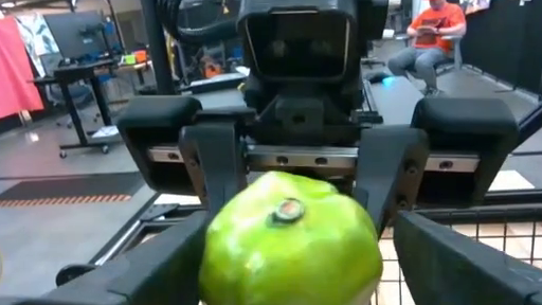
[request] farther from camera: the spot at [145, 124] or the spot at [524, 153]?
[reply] The spot at [524, 153].
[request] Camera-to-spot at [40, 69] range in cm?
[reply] 497 centimeters.
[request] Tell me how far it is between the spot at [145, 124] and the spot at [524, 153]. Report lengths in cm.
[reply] 304 centimeters.
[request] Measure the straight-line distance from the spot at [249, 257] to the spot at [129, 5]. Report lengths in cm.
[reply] 538 centimeters.
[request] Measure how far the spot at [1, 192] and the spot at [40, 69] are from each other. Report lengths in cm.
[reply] 245 centimeters.
